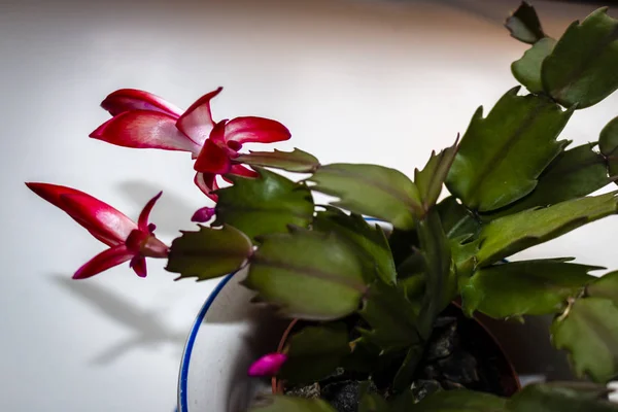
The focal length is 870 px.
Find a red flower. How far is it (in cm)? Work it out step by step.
Location: (184, 133)
Opposite edges: (102, 106), (285, 139)
Apparent size = √((285 - 102)² + (139 - 106)²) = 186 px
True size ≈ 6.2 cm
Depth = focal length · true size / apparent size = 870 · 6.2 / 186 = 29.0 cm
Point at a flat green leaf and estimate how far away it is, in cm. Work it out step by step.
Location: (525, 287)
Opposite edges: (462, 298), (602, 268)
Apparent size = √((602 - 462)² + (298 - 268)²) = 143 px
True size ≈ 4.7 cm
Depth = focal length · true size / apparent size = 870 · 4.7 / 143 = 28.6 cm
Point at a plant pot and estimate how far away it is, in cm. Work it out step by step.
Location: (469, 341)
Opposite edges: (279, 343), (508, 357)
Apparent size = √((508 - 279)² + (357 - 343)²) = 229 px
True size ≈ 8.7 cm
Depth = focal length · true size / apparent size = 870 · 8.7 / 229 = 33.1 cm
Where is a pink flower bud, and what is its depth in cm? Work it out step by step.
Location: (268, 365)
Opposite edges: (248, 373), (286, 356)
Apparent size = √((286 - 248)² + (373 - 356)²) = 42 px
True size ≈ 1.2 cm
Depth = focal length · true size / apparent size = 870 · 1.2 / 42 = 24.9 cm
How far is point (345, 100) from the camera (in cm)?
50.8
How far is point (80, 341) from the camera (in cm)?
39.7
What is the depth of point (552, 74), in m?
0.30
